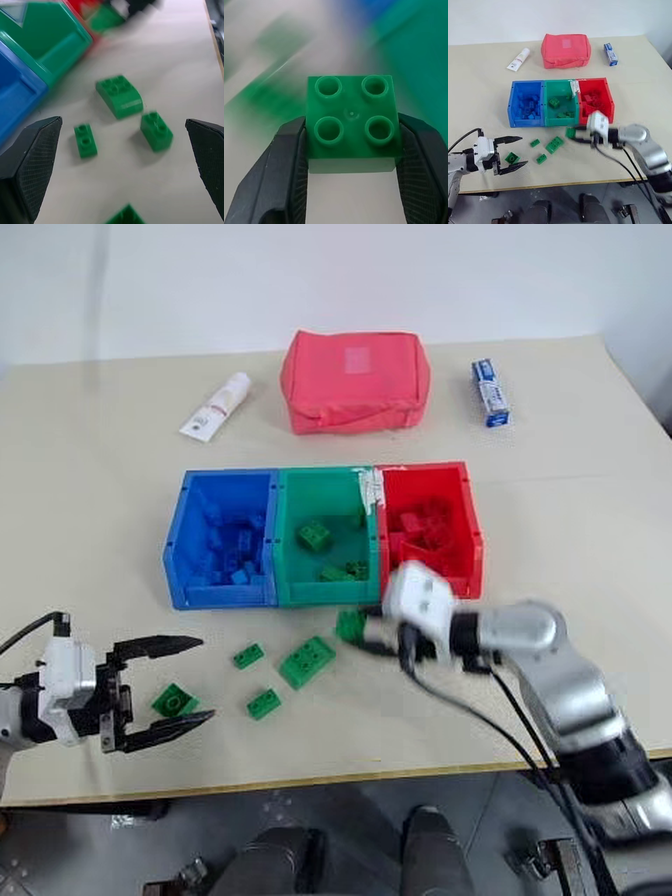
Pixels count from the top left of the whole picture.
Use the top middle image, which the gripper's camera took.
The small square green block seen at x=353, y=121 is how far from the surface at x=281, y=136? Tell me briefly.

Best guess: 0.024 metres.

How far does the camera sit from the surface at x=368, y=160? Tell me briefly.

About 0.084 metres.

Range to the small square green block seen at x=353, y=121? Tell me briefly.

The small square green block seen at x=353, y=121 sits about 0.087 metres away.

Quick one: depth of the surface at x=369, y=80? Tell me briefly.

That's 0.093 metres.

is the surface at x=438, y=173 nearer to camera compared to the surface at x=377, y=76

yes

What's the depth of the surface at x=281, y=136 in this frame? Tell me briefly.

Estimated at 0.080 metres.

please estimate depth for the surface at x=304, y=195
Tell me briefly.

It's about 0.077 metres away.

